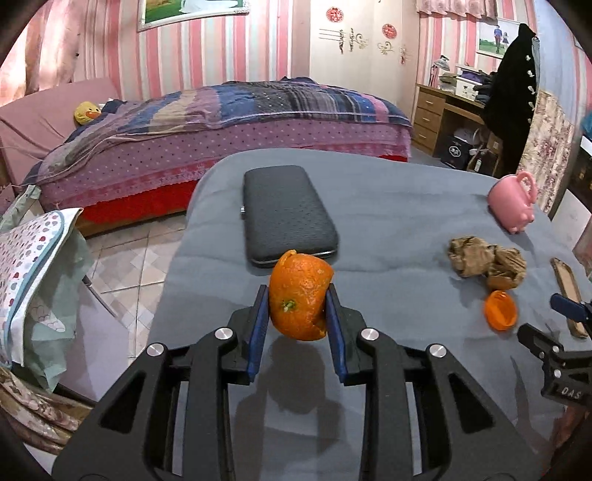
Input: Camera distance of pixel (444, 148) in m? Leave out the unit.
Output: 1.87
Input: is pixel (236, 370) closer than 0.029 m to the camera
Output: no
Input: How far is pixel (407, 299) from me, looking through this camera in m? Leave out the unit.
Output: 0.17
